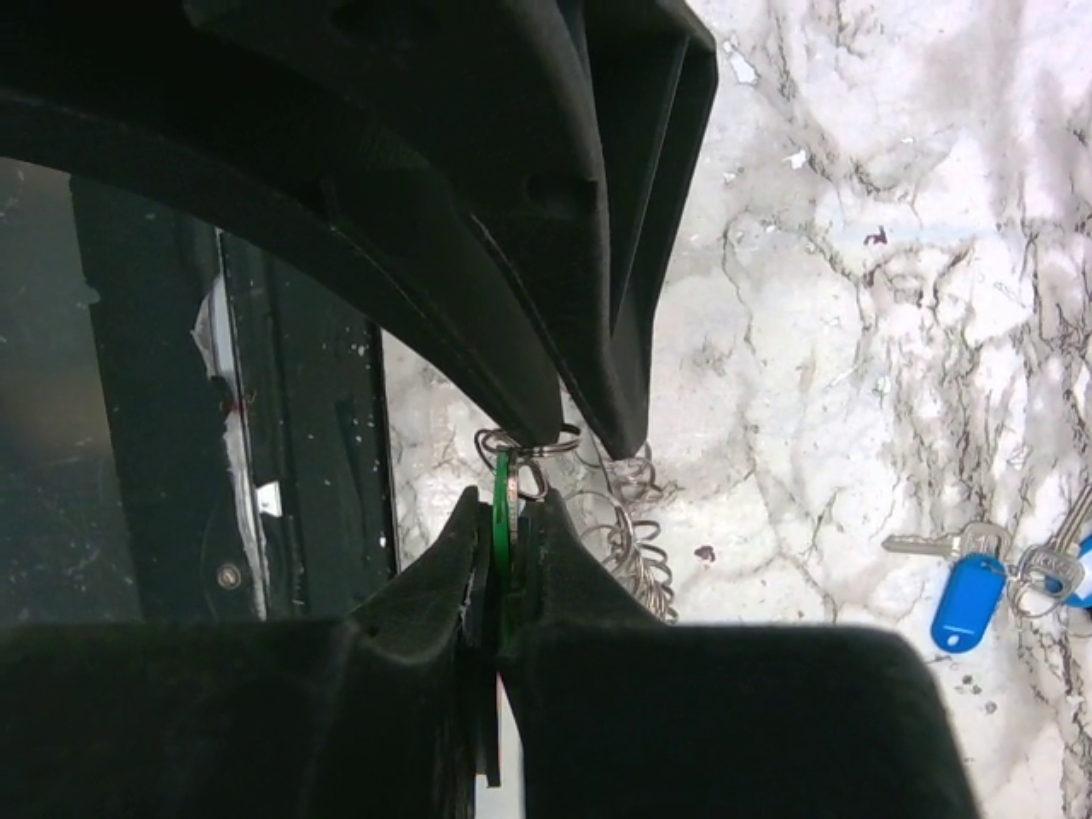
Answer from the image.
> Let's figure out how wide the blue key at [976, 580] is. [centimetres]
2.4 cm
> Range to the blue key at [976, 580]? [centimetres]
29.3 cm
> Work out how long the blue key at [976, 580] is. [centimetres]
4.8 cm
